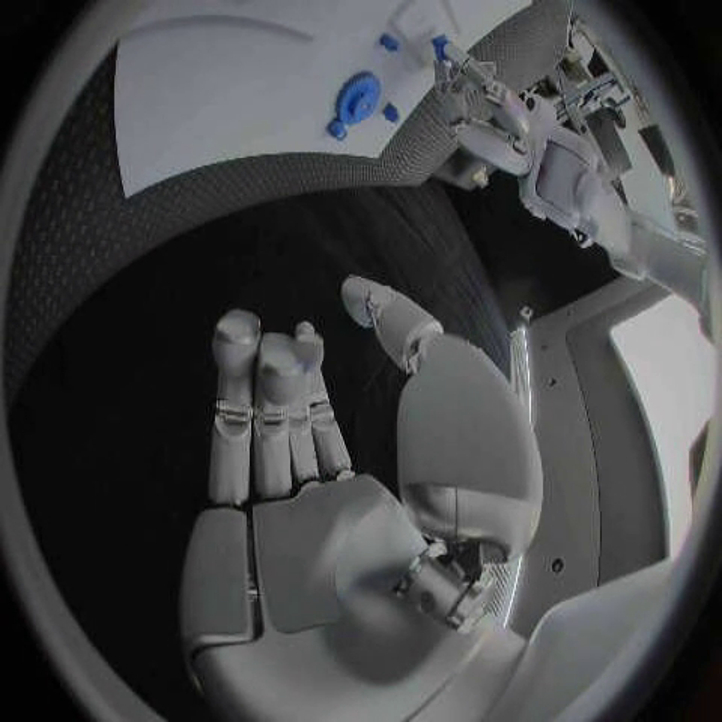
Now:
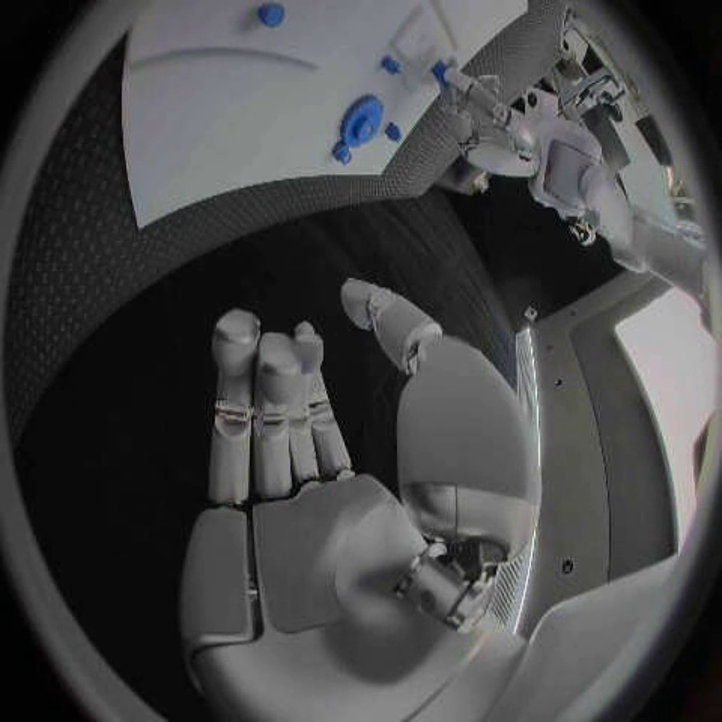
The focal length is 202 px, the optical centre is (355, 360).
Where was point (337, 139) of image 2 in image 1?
[333, 114]
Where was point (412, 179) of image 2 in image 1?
[410, 167]
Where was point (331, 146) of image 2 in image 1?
[326, 121]
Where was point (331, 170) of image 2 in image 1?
[326, 148]
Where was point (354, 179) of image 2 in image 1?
[350, 160]
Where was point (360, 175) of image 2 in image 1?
[356, 156]
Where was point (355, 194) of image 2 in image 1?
[351, 177]
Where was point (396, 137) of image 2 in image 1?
[394, 119]
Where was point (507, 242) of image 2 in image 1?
[505, 241]
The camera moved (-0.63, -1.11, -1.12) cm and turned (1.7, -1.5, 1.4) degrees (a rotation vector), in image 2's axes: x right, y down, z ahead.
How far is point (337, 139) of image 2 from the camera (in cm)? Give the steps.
Same point in image 1: (333, 114)
Lens distortion: too large to triangulate
Estimated depth ~ 19.6 cm
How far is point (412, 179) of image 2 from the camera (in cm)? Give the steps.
Same point in image 1: (410, 167)
Lens distortion: too large to triangulate
Estimated depth ~ 49.2 cm
